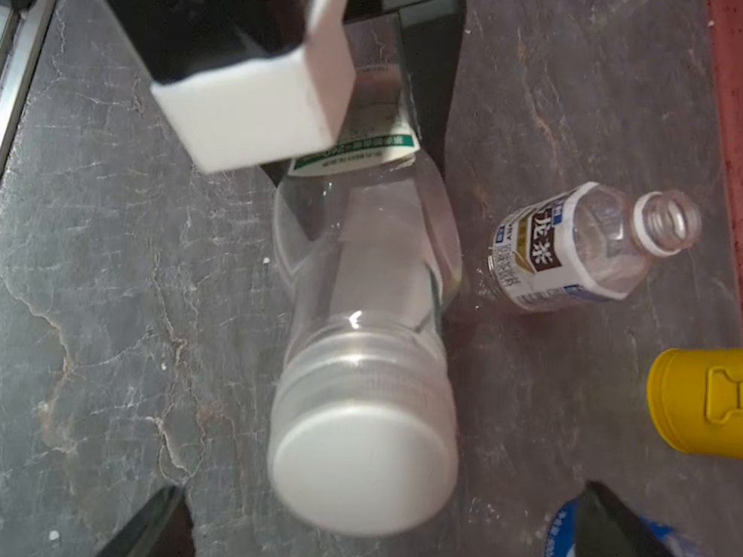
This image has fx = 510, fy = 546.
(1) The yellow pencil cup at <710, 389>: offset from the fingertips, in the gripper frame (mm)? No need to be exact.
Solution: 281 millimetres to the right, 220 millimetres down, 269 millimetres forward
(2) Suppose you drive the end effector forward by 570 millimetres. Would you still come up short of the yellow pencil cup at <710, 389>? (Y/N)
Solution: N
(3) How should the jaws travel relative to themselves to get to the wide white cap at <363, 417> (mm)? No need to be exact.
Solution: 3 millimetres to the left, 14 millimetres up, 9 millimetres forward
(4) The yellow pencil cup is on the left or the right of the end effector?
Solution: Right
